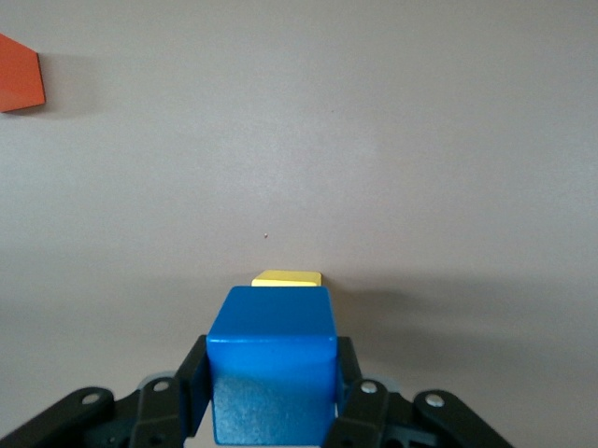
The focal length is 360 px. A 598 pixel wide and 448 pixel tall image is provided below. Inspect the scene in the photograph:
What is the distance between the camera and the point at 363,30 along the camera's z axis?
30.4 cm

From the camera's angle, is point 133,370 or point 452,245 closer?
point 452,245

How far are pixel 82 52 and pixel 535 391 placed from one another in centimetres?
49.9

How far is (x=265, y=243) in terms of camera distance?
0.318 m

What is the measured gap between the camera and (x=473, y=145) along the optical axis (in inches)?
11.67

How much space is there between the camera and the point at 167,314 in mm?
331

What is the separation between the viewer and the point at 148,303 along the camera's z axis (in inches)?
13.09

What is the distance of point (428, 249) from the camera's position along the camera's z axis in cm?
30.3

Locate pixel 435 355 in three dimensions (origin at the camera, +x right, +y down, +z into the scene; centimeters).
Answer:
(11.4, 11.0, 30.5)

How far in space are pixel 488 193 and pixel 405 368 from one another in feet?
0.533

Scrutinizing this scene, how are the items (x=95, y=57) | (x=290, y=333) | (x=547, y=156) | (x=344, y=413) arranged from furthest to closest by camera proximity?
(x=95, y=57), (x=547, y=156), (x=290, y=333), (x=344, y=413)

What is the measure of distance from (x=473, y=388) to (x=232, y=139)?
11.71 inches

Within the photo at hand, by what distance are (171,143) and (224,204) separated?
75 mm

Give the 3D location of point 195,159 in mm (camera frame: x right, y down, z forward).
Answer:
(-95, -59, 323)

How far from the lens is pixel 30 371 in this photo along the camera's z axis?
1.141 ft

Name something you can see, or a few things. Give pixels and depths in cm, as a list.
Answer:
- blue block (271,362): 13.2 cm

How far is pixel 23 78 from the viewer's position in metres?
0.316

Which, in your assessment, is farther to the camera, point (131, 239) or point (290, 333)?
point (131, 239)
